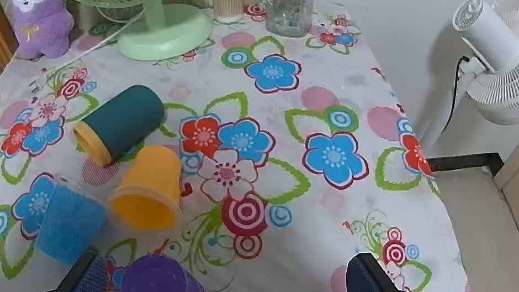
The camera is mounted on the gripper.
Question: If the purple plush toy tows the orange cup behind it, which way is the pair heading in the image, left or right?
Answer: left

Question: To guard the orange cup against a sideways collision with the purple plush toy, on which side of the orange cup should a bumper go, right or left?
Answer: left

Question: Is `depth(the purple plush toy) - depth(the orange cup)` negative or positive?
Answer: positive

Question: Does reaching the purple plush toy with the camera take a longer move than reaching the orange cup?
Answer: yes

